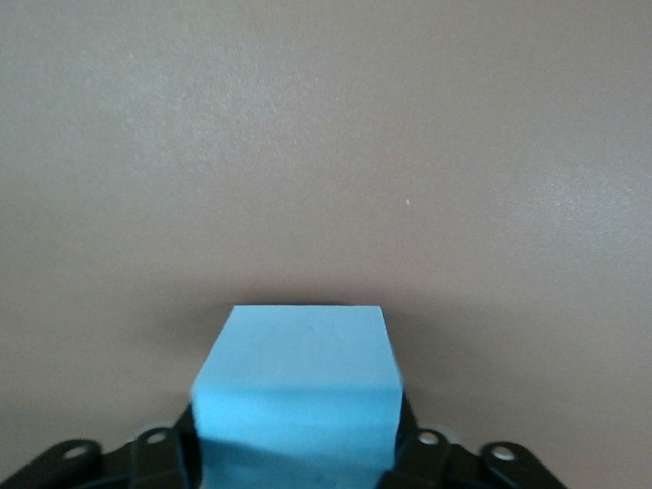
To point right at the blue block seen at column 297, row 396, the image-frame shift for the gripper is up.
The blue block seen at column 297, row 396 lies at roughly 11.6 cm from the camera.
